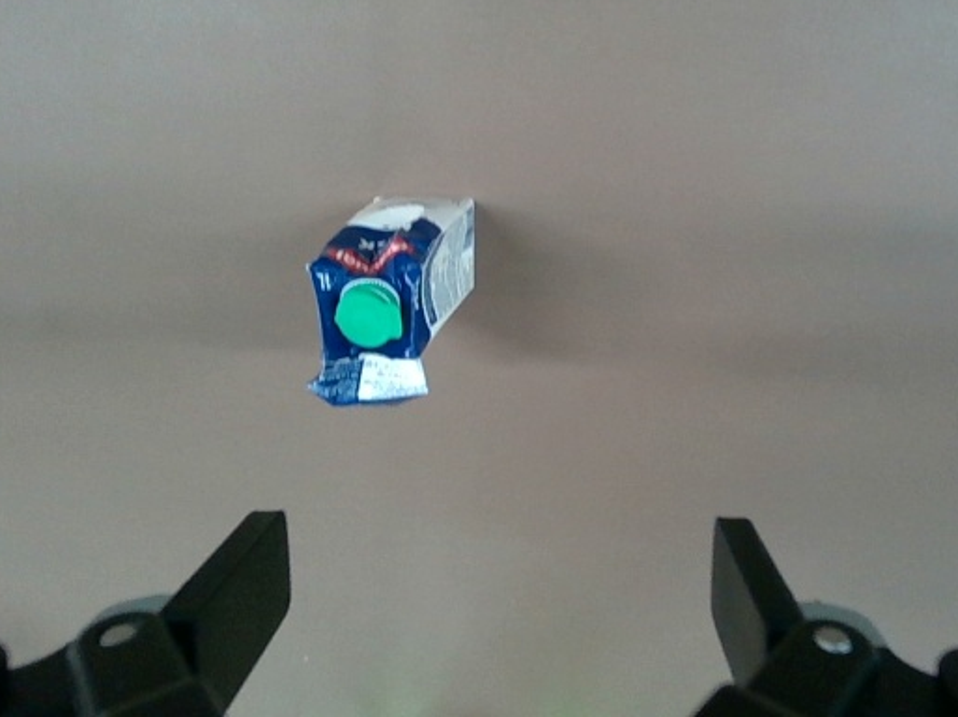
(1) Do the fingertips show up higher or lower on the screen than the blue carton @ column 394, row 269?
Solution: In the image, the fingertips appear lower than the blue carton @ column 394, row 269.
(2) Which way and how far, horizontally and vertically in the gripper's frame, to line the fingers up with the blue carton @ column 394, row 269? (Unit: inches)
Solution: Move 2.7 in left and 1.4 in up.
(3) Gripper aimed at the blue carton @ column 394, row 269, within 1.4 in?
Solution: No
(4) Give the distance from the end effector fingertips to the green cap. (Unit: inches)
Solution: approx 8.5 in
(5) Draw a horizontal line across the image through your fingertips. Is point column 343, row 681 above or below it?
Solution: Point column 343, row 681 appears below the fingertips in the image.
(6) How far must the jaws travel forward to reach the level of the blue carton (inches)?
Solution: That'd be 8.5 in.
